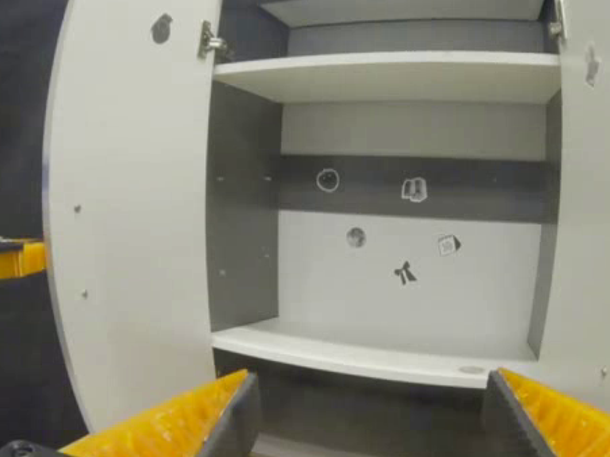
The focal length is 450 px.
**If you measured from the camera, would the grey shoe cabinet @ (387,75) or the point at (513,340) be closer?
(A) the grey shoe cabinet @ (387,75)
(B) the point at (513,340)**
A

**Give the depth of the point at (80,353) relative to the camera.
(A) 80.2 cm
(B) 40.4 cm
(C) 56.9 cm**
B

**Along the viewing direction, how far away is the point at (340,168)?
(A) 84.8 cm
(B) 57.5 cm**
A

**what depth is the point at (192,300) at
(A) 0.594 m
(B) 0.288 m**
A

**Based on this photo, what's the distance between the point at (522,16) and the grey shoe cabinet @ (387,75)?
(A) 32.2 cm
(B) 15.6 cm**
A

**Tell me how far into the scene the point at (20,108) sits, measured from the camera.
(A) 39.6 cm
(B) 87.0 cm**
B

